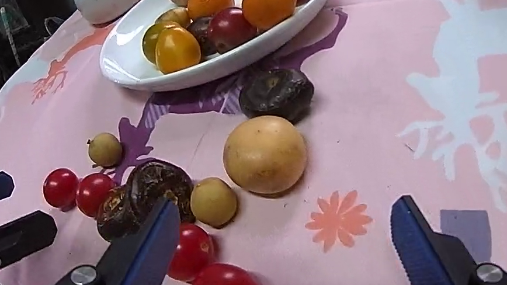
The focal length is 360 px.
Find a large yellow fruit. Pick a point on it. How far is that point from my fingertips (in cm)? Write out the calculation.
Where the fingertips would meet: pixel (290, 208), depth: about 12.9 cm
Large yellow fruit: pixel (264, 153), depth: about 18.3 cm
Forward = object depth - fingertip depth = 18.3 - 12.9 = 5.4 cm
Right of the fingertips: about -1.3 cm
Down from the fingertips: about -1.4 cm
Straight-line distance = sqrt(forward^2 + right^2 + down^2) = sqrt(5.4^2 + (-1.3)^2 + (-1.4)^2) = 5.7 cm
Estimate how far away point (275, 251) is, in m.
0.170
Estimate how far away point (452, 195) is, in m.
0.158
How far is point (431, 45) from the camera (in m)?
0.238
